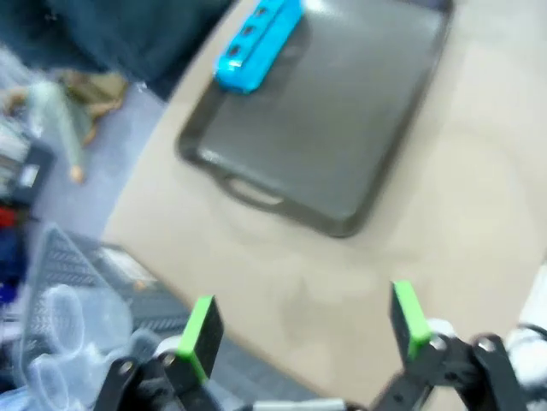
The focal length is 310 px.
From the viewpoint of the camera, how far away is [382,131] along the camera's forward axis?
1.151ft

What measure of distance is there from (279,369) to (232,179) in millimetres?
248

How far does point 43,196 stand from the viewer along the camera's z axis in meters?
2.12

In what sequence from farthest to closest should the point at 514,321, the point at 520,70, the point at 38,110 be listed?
the point at 38,110 → the point at 520,70 → the point at 514,321

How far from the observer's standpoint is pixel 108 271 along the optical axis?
331 millimetres

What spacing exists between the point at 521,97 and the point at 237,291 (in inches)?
17.93

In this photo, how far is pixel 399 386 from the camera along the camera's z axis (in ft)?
0.22

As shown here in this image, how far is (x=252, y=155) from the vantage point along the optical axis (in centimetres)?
40.5

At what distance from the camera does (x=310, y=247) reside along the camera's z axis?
0.36 m

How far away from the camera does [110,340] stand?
0.35 metres

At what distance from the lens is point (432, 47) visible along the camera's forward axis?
0.34 m

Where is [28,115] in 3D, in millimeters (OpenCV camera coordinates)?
(-1831, -705, 1699)

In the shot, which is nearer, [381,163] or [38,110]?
[381,163]

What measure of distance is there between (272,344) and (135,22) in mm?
559

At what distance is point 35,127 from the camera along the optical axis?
166.8 centimetres

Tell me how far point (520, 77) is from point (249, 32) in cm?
38.8

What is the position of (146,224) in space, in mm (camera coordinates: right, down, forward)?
(-199, 22, 450)

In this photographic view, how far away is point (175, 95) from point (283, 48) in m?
0.20

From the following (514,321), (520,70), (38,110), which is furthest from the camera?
(38,110)

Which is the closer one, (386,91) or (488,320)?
(488,320)

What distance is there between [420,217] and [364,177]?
78 mm

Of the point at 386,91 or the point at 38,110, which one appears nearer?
the point at 386,91

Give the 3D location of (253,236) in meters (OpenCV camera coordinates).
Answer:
(-0.028, 0.033, 0.385)
